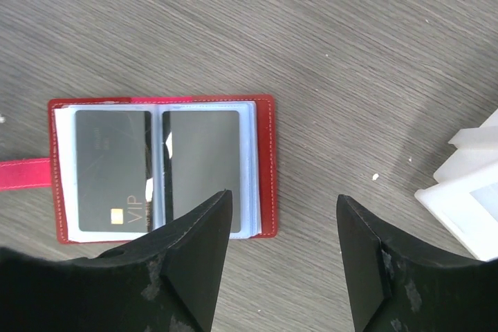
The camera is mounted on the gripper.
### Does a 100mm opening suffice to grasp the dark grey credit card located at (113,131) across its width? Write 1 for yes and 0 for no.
1

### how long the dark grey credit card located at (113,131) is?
Approximately 85mm

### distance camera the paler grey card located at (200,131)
Approximately 209mm

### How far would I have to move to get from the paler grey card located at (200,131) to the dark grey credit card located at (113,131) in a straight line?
Approximately 60mm

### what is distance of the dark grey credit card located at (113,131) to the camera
Approximately 207mm

